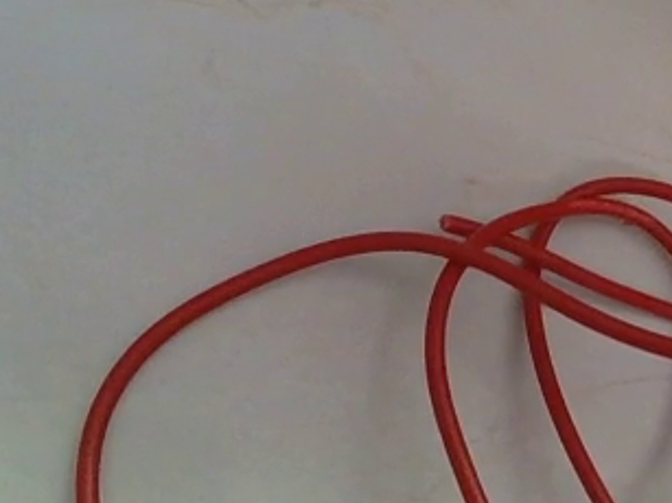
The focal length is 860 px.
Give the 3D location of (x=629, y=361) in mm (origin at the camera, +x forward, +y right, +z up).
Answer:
(155, 55, -21)

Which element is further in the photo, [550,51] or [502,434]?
[550,51]

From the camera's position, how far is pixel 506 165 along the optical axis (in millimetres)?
159

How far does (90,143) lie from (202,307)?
31mm

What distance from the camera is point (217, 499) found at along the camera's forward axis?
5.22 inches

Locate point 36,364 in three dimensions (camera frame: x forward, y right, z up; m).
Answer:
(0.132, -0.044, -0.017)

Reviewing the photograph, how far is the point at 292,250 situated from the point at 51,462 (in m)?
0.049

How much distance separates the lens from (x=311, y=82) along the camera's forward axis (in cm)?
15.4

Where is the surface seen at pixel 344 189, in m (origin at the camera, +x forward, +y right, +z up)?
(0.151, 0.002, 0.011)

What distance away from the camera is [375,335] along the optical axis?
145mm

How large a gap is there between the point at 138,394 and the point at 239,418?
16 mm

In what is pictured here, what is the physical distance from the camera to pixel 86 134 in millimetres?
143

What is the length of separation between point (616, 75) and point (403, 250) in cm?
6.1

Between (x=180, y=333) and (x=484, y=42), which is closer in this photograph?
(x=180, y=333)

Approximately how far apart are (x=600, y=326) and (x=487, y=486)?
3.6 cm

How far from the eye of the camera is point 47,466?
12.9cm

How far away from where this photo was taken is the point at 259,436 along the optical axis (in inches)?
5.38

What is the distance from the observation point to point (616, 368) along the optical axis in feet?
0.505

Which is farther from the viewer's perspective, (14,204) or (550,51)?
(550,51)

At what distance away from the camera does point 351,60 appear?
0.516 feet

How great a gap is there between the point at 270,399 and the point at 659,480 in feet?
0.240
